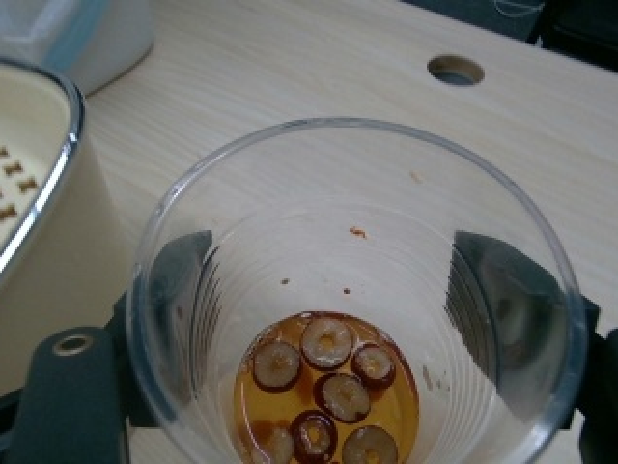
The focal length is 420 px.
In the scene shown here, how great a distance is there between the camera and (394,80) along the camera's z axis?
36.4 centimetres

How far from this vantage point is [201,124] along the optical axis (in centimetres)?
31.9

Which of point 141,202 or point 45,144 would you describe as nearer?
point 45,144

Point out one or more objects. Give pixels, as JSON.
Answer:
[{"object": "clear plastic cup", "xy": [356, 290]}]

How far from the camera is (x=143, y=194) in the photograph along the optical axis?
275 mm

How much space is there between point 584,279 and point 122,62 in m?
0.374

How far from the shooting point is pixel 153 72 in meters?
0.358

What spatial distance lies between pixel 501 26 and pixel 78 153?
76.48 inches

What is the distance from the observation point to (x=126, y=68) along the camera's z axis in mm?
353

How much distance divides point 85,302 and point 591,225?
0.294 m

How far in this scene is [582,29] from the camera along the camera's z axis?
883 millimetres

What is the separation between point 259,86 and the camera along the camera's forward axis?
351mm

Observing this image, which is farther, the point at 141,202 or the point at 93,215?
the point at 141,202

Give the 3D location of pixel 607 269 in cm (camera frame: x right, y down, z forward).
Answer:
(17.9, 2.3, 25.6)

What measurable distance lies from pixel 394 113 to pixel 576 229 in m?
0.153

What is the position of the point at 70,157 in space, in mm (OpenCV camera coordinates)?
(-65, -20, 111)

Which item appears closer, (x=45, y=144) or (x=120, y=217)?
(x=45, y=144)

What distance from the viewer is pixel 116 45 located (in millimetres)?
331
